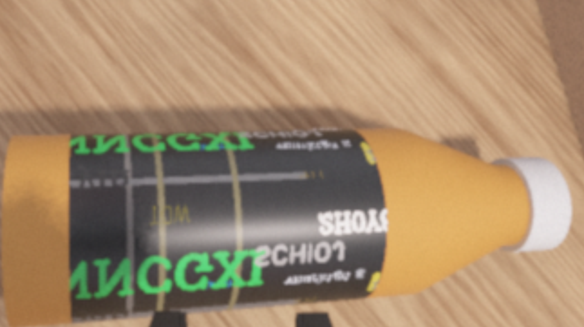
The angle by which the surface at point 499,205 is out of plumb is 68 deg.
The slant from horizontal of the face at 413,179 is 12 deg.
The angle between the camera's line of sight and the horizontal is 70 deg.
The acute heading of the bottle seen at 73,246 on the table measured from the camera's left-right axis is 6 deg.
